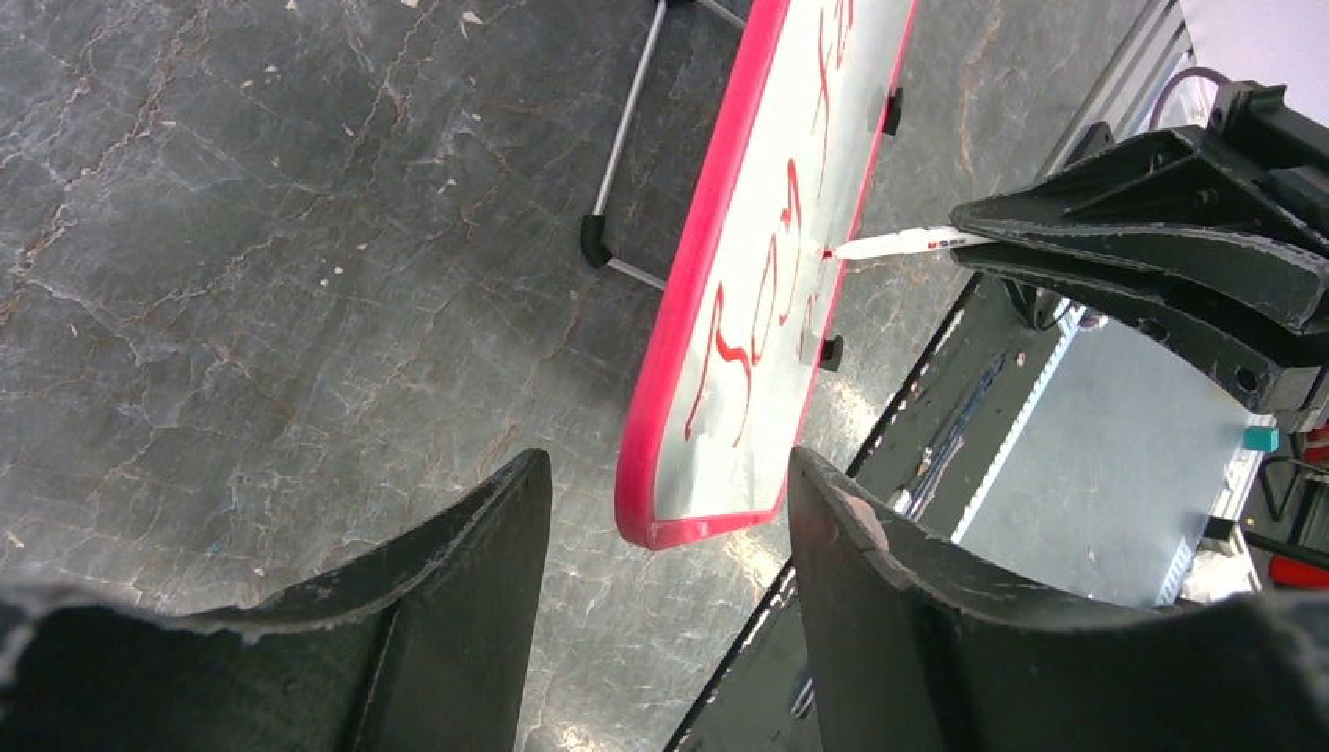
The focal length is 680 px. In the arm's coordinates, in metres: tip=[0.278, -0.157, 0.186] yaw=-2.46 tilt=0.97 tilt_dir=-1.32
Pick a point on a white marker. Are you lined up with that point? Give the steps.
White marker: pixel (925, 238)
Going straight down, the gripper lands at: (666, 462)
Error right in the image ≈ 0.156 m
Error up in the image ≈ 0.070 m
Image right, in the arm's axes = (cos(yaw), sin(yaw)) = (cos(-2.46), sin(-2.46)) = (-0.777, -0.630)
Image up, in the arm's axes = (-sin(yaw), cos(yaw)) = (0.630, -0.777)
Move = error right * image right + error up * image up = 0.156 * (-0.777, -0.630) + 0.070 * (0.630, -0.777) = (-0.077, -0.153) m
Target = tip + move = (0.278, -0.157) + (-0.077, -0.153) = (0.201, -0.310) m
Distance to move = sqrt((-0.077)^2 + (-0.153)^2) = 0.171 m
Lined up (within 0.02 m)? 0.171 >= 0.02, so no
